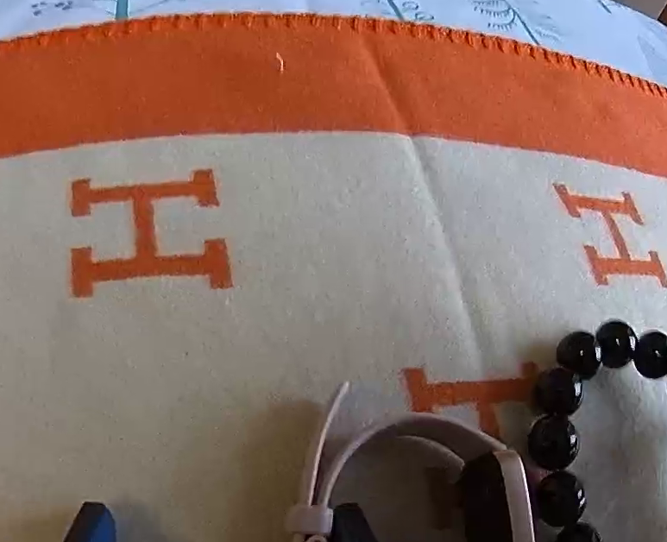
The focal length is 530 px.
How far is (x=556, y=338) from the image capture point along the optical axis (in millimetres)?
161

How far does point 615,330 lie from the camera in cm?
15.5

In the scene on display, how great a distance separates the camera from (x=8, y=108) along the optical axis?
0.552ft

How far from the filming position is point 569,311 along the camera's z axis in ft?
0.552

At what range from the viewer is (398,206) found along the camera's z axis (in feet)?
0.566

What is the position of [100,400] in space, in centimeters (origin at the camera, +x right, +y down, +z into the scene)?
(-5.9, 3.2, 12.2)

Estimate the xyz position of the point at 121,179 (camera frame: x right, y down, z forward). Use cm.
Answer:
(-6.5, -3.1, 15.8)

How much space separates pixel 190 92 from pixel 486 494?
6.35 inches

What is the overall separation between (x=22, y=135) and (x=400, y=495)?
17.0 centimetres

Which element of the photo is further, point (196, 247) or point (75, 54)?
point (75, 54)

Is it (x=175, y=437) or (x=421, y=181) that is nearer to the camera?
(x=175, y=437)

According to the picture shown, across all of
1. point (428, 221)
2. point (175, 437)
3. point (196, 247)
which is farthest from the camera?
point (428, 221)

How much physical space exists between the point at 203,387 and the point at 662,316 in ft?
0.565

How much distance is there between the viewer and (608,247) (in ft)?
0.620

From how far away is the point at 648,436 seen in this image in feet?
0.501

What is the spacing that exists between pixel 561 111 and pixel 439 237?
0.114m

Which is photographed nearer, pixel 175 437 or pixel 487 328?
pixel 175 437

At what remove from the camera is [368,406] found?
5.38 inches

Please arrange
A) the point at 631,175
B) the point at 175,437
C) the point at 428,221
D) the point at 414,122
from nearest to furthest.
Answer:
the point at 175,437, the point at 428,221, the point at 414,122, the point at 631,175

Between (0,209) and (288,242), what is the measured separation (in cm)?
9.2

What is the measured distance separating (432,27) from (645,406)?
18.4 centimetres

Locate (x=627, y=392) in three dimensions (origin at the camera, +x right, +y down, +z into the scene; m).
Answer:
(0.103, 0.034, 0.159)

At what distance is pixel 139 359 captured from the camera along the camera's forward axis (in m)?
0.130
